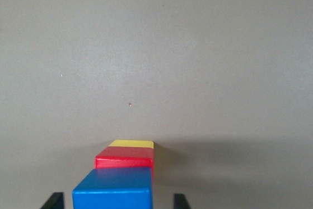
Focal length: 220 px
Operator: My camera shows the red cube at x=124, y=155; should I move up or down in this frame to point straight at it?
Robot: up
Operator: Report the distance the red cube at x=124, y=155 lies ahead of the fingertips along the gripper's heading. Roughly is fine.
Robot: around 3 cm
